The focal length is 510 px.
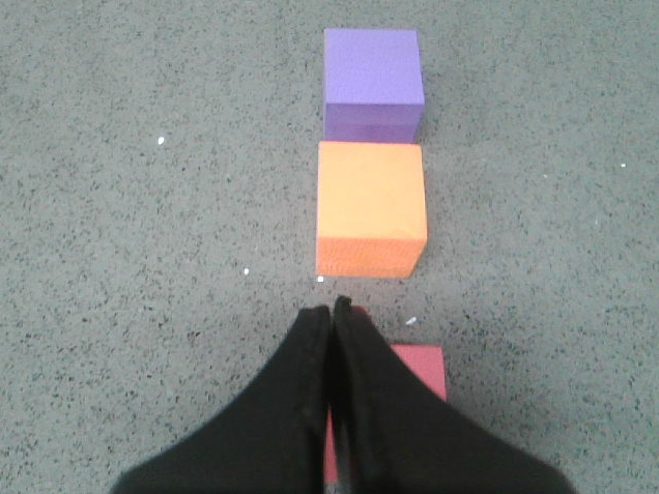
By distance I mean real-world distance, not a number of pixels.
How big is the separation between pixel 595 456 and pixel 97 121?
0.383 metres

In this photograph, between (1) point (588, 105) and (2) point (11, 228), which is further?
(1) point (588, 105)

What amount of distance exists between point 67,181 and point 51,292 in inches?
3.10

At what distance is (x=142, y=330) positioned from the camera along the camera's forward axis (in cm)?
30.7

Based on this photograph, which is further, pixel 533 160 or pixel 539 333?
pixel 533 160

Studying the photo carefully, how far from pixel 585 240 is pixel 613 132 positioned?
3.89 inches

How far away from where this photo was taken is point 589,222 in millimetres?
347

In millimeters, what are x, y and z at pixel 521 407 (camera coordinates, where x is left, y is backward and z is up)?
(-110, -297, -92)

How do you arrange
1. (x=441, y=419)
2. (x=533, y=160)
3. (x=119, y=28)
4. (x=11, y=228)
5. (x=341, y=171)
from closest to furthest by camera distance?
1. (x=441, y=419)
2. (x=341, y=171)
3. (x=11, y=228)
4. (x=533, y=160)
5. (x=119, y=28)

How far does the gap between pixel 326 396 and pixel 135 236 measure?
0.267 metres

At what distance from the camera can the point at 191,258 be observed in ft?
1.071

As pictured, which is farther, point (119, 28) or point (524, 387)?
point (119, 28)

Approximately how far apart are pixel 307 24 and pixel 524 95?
0.600 feet

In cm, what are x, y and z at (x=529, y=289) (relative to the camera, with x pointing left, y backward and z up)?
(-12.8, -32.6, -2.7)

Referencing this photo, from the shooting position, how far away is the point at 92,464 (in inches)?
10.95

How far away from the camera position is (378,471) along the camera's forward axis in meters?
0.064

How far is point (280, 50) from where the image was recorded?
0.399m

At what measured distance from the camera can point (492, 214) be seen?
347mm

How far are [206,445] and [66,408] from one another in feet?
0.869

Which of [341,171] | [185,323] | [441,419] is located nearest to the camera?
[441,419]

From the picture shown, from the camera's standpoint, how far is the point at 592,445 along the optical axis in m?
0.291

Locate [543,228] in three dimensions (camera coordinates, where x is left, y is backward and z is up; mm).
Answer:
(-144, -344, 13)

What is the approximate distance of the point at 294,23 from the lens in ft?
1.350
